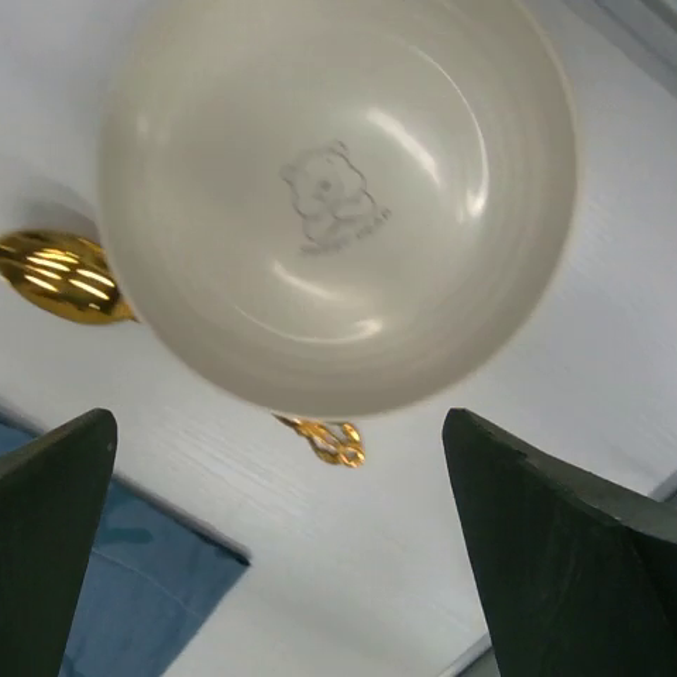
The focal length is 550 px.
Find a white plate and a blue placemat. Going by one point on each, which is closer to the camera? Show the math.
White plate: at (340, 177), depth ≈ 24.3 cm
Blue placemat: at (155, 578), depth ≈ 32.9 cm
Compare the depths: 24.3 < 32.9
Closer: white plate
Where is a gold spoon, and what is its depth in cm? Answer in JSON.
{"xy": [58, 271], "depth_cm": 24.5}
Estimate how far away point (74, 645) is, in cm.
35.2
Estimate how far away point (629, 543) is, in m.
0.070
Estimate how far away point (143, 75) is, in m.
0.225
